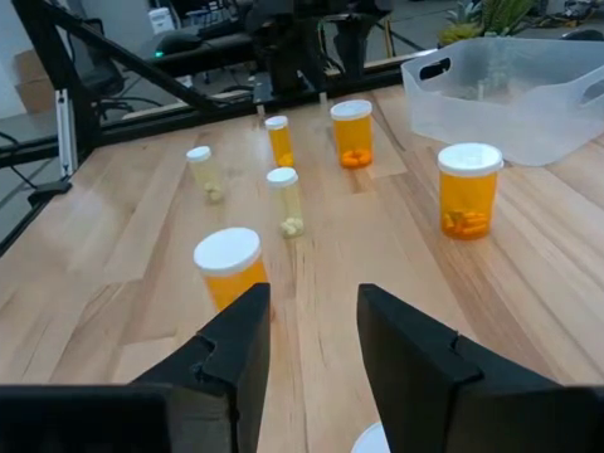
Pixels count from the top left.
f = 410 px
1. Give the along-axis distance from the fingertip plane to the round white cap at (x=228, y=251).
14.7 cm
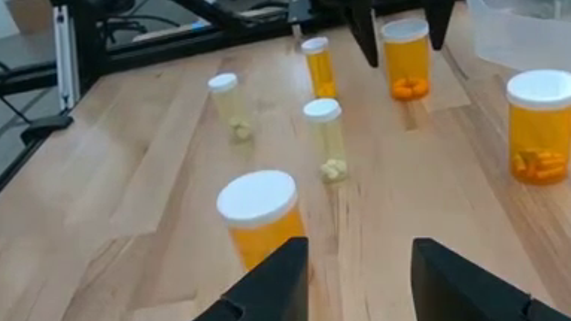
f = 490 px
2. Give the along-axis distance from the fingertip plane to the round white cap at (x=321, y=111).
24.5 cm
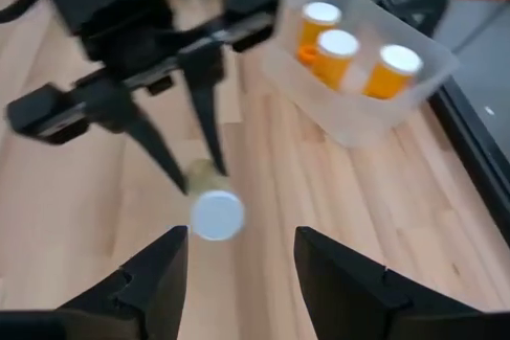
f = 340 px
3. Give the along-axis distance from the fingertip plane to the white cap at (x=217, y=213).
5.8 cm
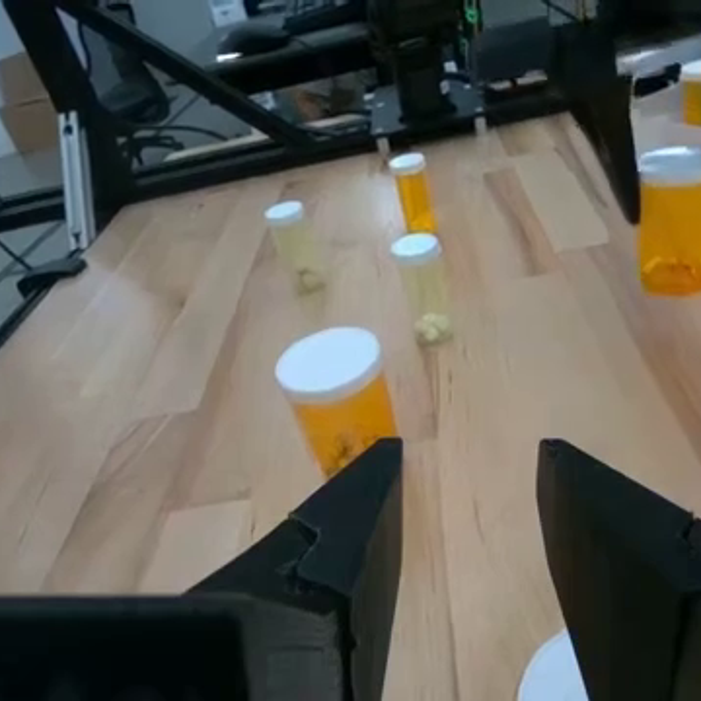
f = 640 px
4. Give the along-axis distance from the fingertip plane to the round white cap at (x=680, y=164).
21.2 cm
